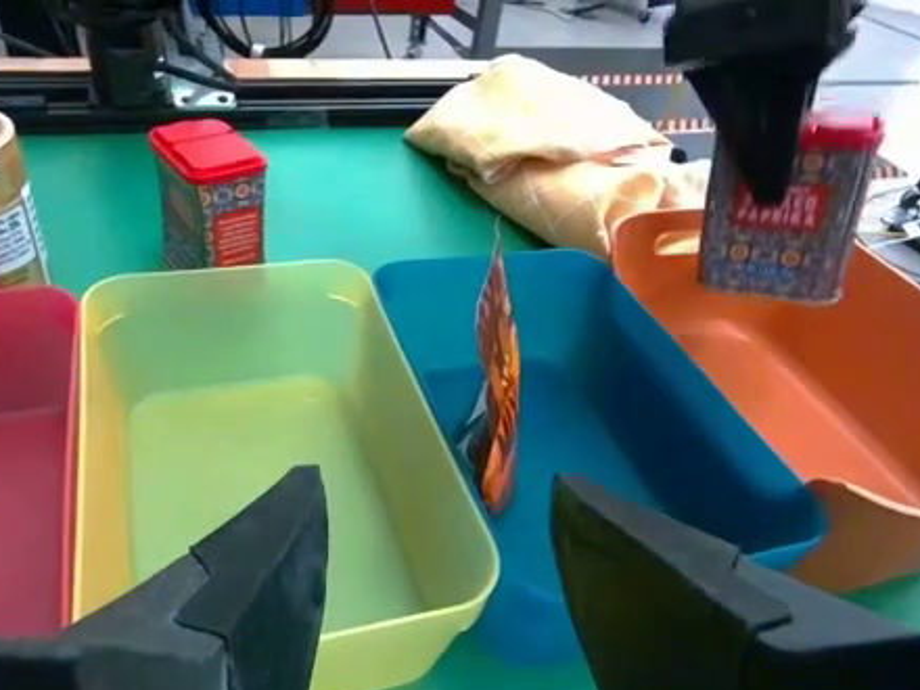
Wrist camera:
- I'm aiming for the dark packet at (496,398): left or right from here?
= right
- Based on this wrist cam shot, is the blue tray at (684,448) left of where the TCP is now? (Y/N)
= N
- How far forward along the gripper's pointing direction does the blue tray at (684,448) sit relative to the gripper's fingertips, in centimetres? Just the number.
= 18.0
- how far in front of the tool tip is the dark packet at (496,398), along the approach
Report lengths in centimetres. Just the number.
= 11.2
